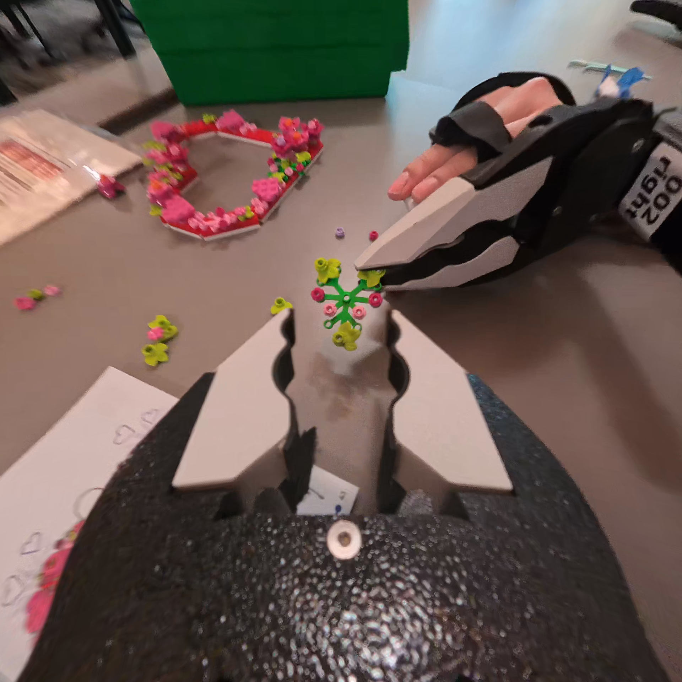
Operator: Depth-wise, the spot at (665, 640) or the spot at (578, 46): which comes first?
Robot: The spot at (665, 640).
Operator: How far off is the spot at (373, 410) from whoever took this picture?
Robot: 17 centimeters.
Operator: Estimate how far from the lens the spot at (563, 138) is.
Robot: 13 centimeters.
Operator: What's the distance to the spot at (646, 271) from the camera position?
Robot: 22 centimeters.
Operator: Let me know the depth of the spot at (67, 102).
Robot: 38 centimeters.
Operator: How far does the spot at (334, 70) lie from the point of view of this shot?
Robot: 34 centimeters.
